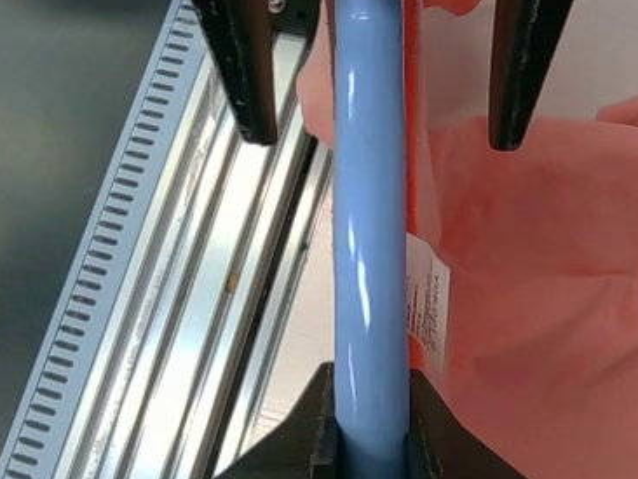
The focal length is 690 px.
Question: At what distance from the camera does the shirt at 621,303 appear (m)?
Answer: 0.395 metres

Question: Looking at this photo, is the spot at pixel 499,281 farther from the camera than the spot at pixel 506,2?
Answer: yes

Question: Range to the spot at pixel 532,387 (m)?
Answer: 0.398 metres

